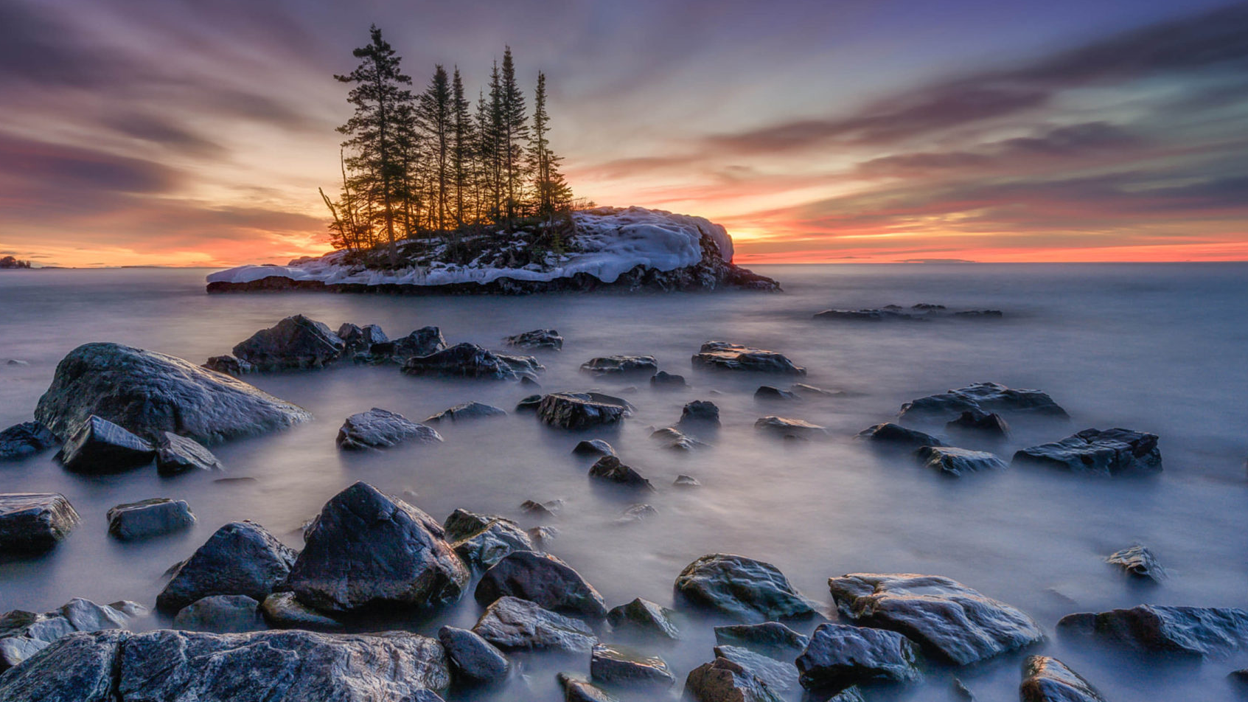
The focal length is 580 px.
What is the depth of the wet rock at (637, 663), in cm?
269.5
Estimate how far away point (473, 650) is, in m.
2.654
